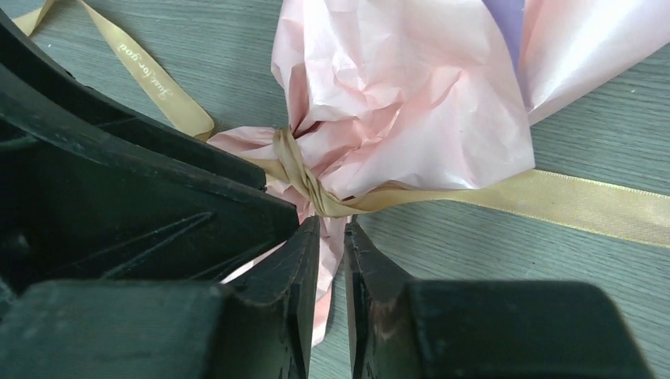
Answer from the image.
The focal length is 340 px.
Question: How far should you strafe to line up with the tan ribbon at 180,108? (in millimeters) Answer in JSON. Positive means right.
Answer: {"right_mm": -118}

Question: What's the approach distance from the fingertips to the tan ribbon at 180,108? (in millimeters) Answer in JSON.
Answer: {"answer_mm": 133}

